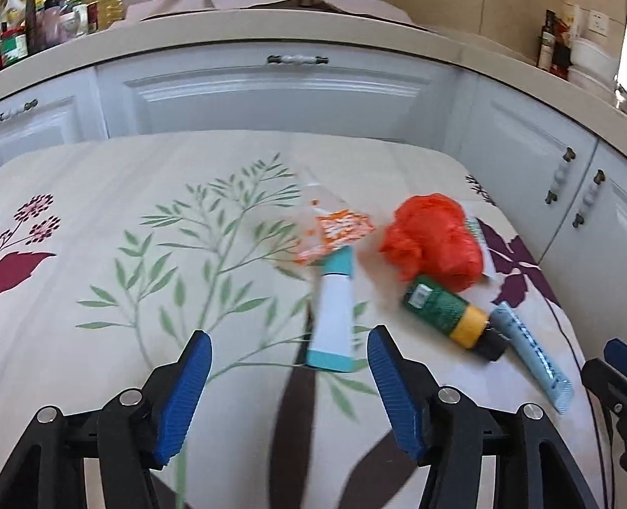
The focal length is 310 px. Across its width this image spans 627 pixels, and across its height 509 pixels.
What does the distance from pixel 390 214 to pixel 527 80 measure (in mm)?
502

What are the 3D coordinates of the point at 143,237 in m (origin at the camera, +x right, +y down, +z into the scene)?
(-0.129, -0.013, 0.210)

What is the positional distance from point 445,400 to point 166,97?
2.070 feet

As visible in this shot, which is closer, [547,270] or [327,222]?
[327,222]

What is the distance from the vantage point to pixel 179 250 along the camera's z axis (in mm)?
203

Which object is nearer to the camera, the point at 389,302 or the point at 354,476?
the point at 354,476

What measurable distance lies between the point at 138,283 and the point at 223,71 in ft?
1.613

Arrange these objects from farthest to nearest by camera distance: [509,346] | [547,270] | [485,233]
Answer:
[547,270] > [485,233] > [509,346]

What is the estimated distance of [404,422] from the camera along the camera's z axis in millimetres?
76

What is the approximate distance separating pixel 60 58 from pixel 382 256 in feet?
2.104

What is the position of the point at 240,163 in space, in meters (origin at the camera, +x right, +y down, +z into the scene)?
(-0.076, -0.097, 0.310)

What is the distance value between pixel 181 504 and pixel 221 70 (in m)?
0.622

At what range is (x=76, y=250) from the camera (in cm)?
19.1

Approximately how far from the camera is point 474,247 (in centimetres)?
17.3

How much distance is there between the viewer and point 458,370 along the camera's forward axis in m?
0.152

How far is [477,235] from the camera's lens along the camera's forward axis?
0.749 ft

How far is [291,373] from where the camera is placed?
14.5 cm

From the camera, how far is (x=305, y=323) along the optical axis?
170mm

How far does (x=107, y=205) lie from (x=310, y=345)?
8.89 inches

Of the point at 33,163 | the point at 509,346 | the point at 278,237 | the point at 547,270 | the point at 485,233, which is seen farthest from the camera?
the point at 547,270

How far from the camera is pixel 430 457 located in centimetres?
6.4

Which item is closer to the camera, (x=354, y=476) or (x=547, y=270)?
(x=354, y=476)

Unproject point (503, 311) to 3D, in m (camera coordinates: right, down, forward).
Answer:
(0.121, 0.035, 0.166)
